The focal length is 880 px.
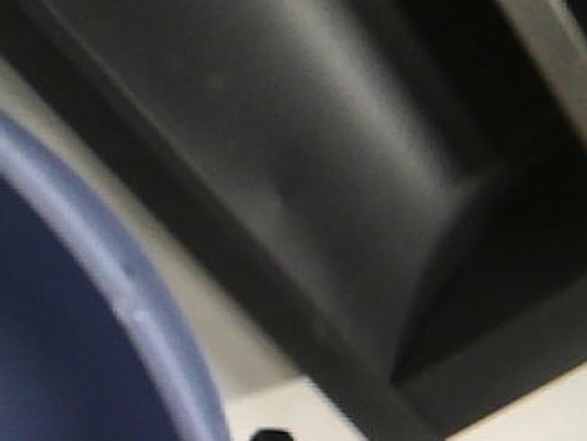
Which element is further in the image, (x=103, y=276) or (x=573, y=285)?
(x=573, y=285)

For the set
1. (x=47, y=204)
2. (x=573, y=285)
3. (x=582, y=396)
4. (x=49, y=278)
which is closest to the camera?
(x=47, y=204)

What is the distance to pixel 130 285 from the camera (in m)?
0.12

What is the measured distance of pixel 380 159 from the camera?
32.0cm

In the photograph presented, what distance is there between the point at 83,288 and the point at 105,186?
22.4 cm

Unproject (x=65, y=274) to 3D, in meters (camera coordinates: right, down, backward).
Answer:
(-0.037, 0.009, -0.140)

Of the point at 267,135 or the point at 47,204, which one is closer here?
the point at 47,204

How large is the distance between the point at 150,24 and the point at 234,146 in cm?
5.1

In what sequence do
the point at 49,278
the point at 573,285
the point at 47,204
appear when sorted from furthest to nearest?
the point at 573,285
the point at 49,278
the point at 47,204

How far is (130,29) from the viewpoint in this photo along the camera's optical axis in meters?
0.28

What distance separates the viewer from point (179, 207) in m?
0.30

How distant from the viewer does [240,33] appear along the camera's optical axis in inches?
11.49

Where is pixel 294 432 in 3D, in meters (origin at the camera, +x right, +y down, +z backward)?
(0.000, 0.107, -0.442)

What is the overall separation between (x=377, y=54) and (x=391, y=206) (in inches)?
2.14

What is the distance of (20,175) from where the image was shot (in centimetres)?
12.3

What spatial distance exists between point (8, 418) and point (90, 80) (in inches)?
5.79

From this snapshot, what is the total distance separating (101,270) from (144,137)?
0.17 m

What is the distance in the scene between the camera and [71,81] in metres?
0.27

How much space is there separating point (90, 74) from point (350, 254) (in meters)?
0.11

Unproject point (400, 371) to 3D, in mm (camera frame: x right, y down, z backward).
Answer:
(38, 54, -315)

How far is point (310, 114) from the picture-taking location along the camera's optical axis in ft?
1.01

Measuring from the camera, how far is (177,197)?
296mm
